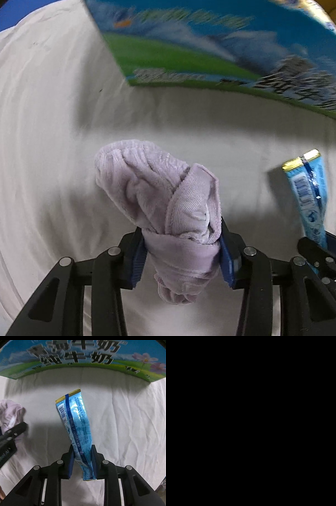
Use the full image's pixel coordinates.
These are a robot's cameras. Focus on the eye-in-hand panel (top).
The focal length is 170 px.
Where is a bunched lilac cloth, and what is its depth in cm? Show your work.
Pixel: (163, 196)
Edges: (140, 228), (218, 184)
Apparent size = √((218 - 140)² + (228 - 184)²) = 90 px
Physical size ≈ 5.1 cm
Depth = focal length × physical size / apparent size = 170 × 5.1 / 90 = 9.6 cm
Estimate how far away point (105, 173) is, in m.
0.089
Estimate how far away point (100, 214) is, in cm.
13.7
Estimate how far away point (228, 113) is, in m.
0.140
